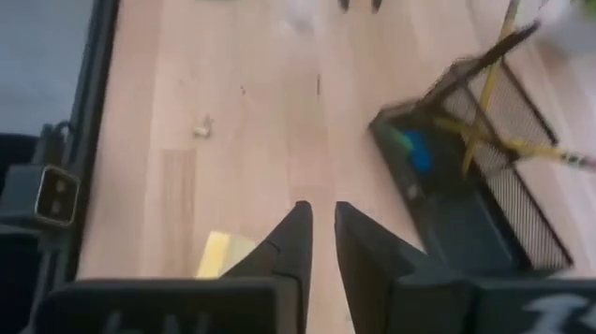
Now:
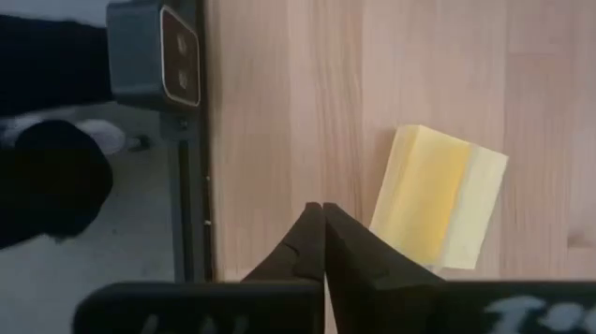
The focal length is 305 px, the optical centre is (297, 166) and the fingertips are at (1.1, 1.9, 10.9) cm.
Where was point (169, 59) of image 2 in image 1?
[46, 195]
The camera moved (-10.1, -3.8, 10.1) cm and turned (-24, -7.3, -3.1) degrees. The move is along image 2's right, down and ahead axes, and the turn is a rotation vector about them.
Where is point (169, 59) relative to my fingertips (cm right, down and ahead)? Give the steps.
In image 1: (46, 195)
Lens distortion: small
Corrected for the turn = (46, 195) rotated by (24, 7.3, 3.1) degrees = (96, 54)
Disparity in x = 96 - 169 = -73 px
Pixels from centre = 96 - 297 = -201 px
Depth = (focal length × move right - pixels from centre × move ahead) / disparity = (305 × (-10.1) - (-201) × 10.1) / (-73) = (-3080.5 - (-2030.1)) / (-73) = -1050.4 / (-73) = 14.4 cm
Right of the camera = (x - centre x) × depth / focal length = (169 - 297) × 14.4 / 305 = -6.0 cm
Down from the camera = (y - centre y) × depth / focal length = (59 - 166) × 14.4 / 305 = -5.1 cm
From the fingertips = (right, down, depth) - fingertips = (-6.0, -5.1, 14.4) - (1.1, 1.9, 10.9) = (-7.1, -7.0, 3.5) cm
Is that point where the fingertips would close? no
